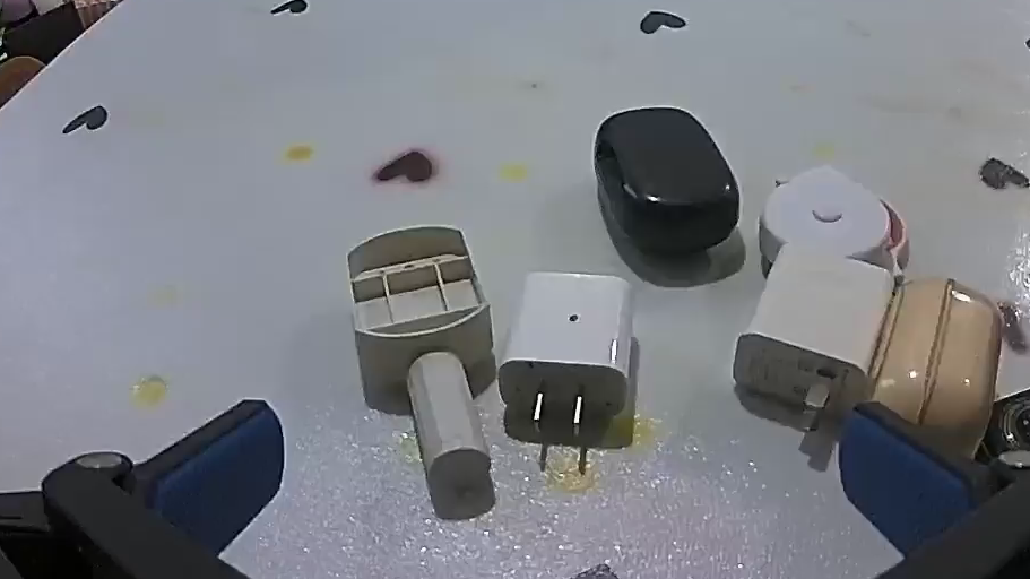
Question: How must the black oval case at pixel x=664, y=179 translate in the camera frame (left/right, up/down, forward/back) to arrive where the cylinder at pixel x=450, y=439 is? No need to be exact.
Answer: Left: 7 cm / down: 8 cm / back: 8 cm

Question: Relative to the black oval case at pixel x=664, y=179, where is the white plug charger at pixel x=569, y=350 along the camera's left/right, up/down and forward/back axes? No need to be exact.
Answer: Left: 4 cm / down: 6 cm / back: 6 cm

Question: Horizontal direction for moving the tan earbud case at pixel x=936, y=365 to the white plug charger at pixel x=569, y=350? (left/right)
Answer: Left

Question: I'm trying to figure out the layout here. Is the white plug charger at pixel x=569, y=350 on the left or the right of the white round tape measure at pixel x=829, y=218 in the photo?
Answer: Left

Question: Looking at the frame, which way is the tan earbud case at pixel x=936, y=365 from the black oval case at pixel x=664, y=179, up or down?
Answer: Down

